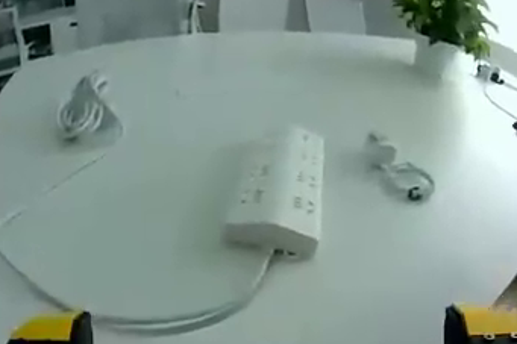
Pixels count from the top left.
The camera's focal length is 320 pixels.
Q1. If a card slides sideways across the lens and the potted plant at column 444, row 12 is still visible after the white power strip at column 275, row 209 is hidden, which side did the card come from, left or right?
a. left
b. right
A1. a

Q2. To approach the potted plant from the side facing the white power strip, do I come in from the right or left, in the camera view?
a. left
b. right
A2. a

